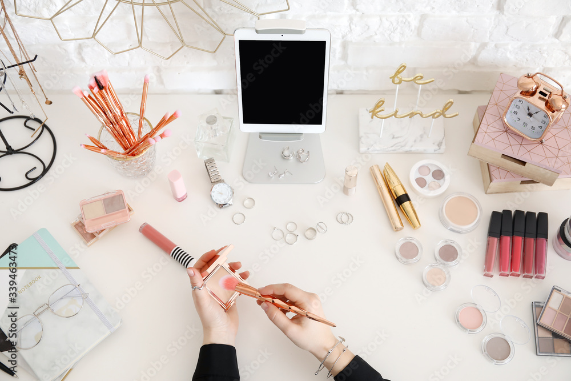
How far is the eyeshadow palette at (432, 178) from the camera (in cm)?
111.8
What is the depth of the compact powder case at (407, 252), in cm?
103.3
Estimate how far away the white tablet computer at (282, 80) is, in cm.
105.0
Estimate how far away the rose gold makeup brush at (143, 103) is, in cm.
104.3
